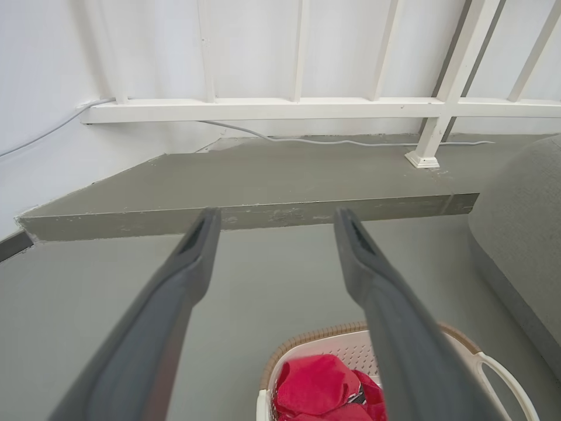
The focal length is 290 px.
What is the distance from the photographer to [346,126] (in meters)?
0.948

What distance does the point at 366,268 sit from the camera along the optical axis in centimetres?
7.9

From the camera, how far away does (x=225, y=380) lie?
1.476ft

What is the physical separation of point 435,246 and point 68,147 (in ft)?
2.837

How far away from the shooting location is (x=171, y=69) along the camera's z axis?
2.273 feet

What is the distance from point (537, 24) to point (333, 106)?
0.708m

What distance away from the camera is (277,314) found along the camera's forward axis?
539 mm

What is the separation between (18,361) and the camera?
439 mm

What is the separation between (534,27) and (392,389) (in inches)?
46.55

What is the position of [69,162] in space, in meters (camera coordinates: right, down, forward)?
(-0.471, -0.107, 0.602)

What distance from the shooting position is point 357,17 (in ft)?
2.522

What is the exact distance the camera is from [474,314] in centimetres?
56.0

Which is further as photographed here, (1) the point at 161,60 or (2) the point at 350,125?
(2) the point at 350,125

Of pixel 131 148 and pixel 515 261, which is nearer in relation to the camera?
pixel 515 261

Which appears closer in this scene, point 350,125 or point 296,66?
point 296,66

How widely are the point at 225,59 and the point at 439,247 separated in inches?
29.35

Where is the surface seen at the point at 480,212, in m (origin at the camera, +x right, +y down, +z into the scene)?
(0.388, 0.004, 0.563)
